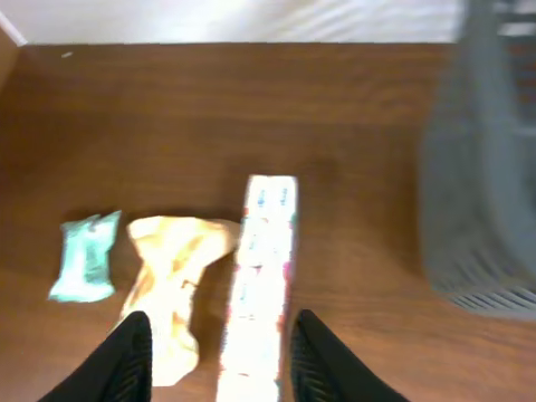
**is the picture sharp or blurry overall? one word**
blurry

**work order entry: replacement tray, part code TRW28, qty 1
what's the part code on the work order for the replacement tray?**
the part code is TRW28.

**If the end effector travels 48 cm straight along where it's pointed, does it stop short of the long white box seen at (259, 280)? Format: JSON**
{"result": false}

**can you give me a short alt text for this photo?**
A gripper reaches toward a few small items on a brown wooden surface, with a grey container to the right.

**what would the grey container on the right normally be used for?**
holding or storing things

